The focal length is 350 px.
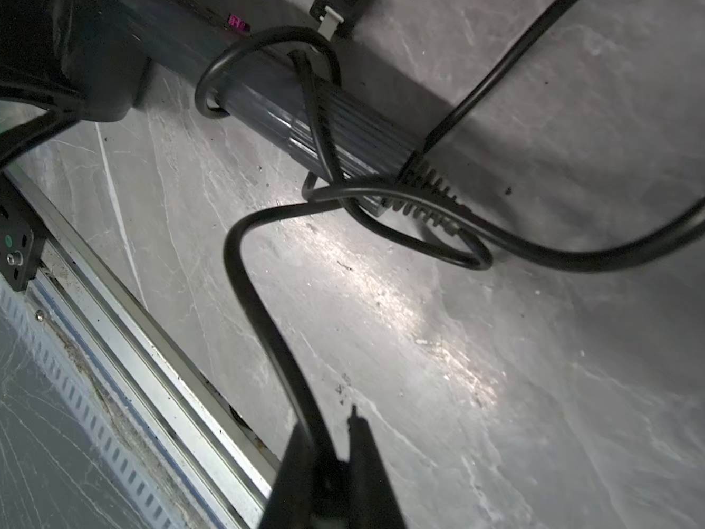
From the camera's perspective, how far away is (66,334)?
28.9 cm

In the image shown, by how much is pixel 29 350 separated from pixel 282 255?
308mm

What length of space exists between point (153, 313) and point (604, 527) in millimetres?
270

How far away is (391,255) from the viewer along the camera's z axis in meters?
0.175

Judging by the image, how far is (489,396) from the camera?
6.76 inches

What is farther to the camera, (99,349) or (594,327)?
(99,349)

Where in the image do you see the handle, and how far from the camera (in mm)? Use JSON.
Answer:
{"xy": [292, 115], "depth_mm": 130}

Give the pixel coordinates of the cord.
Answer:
[260, 313]

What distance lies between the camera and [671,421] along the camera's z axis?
0.149m

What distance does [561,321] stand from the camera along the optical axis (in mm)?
155

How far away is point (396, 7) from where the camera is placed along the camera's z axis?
15.1 cm

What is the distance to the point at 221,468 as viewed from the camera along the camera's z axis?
24.6cm

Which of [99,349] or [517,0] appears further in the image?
[99,349]

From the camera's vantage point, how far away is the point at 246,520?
0.803 feet

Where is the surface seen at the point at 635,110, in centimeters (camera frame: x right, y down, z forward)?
(9.9, -5.1, 13.2)

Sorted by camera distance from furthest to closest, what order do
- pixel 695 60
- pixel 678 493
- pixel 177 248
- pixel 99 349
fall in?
pixel 99 349 → pixel 177 248 → pixel 678 493 → pixel 695 60

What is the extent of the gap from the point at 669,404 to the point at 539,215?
0.261 ft

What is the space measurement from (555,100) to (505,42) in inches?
1.13

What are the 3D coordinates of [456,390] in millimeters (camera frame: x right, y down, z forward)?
(48, 54, 176)
